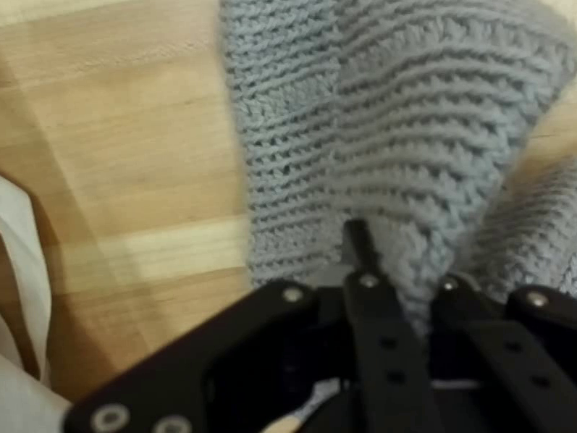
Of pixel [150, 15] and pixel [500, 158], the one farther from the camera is pixel [150, 15].
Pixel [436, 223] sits 136 mm from the camera.
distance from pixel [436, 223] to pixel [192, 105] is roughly 148 mm
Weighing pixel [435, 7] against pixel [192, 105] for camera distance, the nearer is pixel [435, 7].
